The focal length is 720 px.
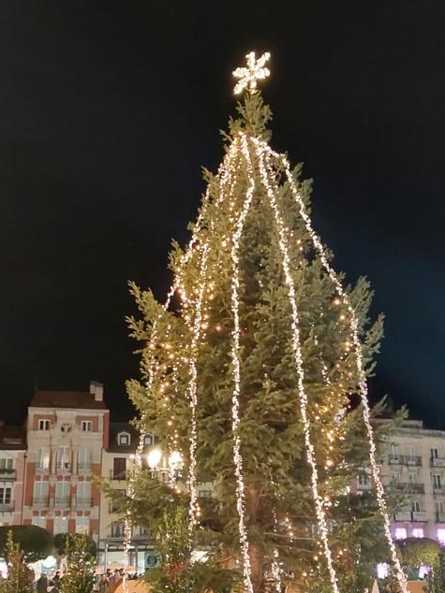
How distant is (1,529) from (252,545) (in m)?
33.2

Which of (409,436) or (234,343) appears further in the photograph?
(409,436)

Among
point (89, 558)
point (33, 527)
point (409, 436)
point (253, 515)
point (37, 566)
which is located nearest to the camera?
point (89, 558)

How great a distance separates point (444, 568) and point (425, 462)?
2173 inches

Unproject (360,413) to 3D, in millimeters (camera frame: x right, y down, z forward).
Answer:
(2738, 2347, 14265)

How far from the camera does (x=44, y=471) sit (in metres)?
53.2

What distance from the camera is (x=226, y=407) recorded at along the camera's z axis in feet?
43.8

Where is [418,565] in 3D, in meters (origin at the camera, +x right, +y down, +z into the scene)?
(8.18, 11.22, 29.39)

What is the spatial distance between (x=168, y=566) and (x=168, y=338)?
7213 mm

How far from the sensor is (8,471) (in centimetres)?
5324

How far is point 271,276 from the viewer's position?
14.5 m

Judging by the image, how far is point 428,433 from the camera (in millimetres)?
64733

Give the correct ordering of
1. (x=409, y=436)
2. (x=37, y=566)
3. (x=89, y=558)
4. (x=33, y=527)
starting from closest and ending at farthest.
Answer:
(x=89, y=558)
(x=33, y=527)
(x=37, y=566)
(x=409, y=436)

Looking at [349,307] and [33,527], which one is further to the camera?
[33,527]

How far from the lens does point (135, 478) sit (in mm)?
13490

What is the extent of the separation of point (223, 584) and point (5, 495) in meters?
44.8

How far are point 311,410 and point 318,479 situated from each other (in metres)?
1.36

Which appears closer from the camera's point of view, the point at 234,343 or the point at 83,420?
the point at 234,343

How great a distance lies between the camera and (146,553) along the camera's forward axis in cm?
5310

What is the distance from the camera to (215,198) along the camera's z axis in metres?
15.5

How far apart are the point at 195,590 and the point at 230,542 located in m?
5.70

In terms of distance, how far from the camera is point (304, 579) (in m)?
12.4

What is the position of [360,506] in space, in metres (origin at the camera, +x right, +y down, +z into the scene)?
(2.72, 4.15, 13.96)
